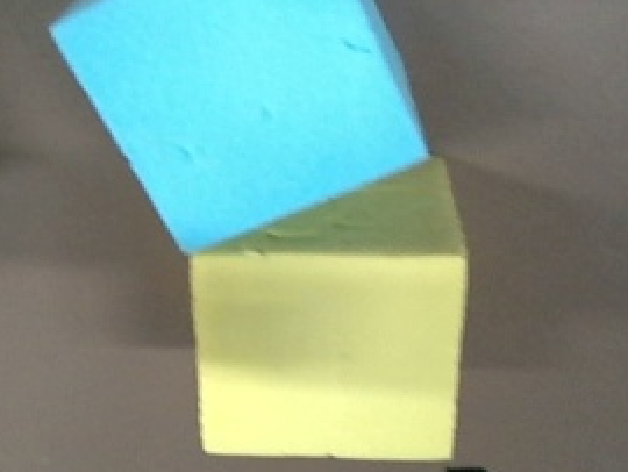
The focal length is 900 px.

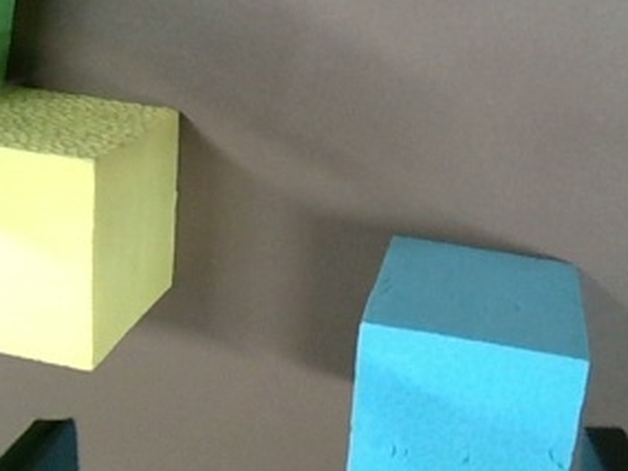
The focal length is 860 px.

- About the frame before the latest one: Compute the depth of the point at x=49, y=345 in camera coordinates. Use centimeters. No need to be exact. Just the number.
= 29
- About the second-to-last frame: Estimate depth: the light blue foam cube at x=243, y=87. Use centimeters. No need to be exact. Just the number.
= 18
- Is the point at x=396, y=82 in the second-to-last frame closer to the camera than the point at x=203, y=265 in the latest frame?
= Yes
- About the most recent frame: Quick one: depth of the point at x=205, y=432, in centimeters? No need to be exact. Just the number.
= 32
